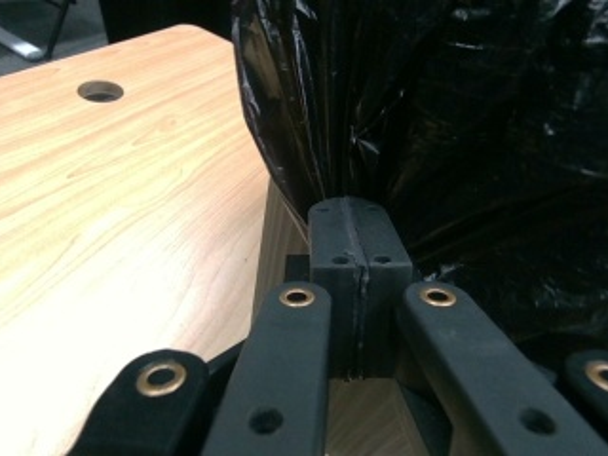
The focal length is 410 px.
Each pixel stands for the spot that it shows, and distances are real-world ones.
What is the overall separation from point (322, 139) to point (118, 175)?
331mm

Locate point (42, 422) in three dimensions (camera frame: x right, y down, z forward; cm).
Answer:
(-15.3, 11.4, 24.2)

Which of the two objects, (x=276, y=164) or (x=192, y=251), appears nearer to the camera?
(x=276, y=164)

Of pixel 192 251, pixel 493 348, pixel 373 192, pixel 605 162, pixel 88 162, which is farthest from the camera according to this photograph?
pixel 88 162

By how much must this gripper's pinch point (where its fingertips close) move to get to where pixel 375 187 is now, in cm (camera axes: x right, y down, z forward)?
(1.0, -2.0, 1.1)

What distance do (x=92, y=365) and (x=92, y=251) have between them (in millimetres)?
98

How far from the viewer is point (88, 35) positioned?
72.68 inches

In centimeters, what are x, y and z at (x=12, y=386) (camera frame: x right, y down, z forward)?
(-17.7, 9.7, 25.2)

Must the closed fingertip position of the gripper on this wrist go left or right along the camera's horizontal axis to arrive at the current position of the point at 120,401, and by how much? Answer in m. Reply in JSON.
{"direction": "left", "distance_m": 0.036}

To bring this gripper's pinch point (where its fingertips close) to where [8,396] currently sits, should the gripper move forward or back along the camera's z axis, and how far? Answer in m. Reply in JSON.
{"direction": "forward", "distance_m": 0.135}

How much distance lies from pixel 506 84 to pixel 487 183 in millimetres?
24

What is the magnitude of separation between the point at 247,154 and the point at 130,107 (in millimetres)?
150

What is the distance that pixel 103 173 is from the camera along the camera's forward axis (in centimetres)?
39.3

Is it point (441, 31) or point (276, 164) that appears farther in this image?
point (276, 164)

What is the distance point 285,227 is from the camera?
0.182 m

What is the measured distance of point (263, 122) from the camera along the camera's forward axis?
0.137m

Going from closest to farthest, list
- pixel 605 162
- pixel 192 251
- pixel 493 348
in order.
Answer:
pixel 493 348, pixel 605 162, pixel 192 251

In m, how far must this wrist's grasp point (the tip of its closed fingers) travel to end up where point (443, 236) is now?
0.029

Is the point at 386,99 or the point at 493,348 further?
the point at 386,99

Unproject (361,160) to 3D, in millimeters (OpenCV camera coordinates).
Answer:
(17, -20, 121)

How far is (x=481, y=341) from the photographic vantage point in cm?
6.4

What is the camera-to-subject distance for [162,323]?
0.987ft

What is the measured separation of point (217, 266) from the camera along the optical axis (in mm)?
347

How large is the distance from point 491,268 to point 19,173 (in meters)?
0.406

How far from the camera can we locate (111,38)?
1488mm

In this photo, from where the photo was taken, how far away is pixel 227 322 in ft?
1.028

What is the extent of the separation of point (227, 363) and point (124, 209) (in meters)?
0.335
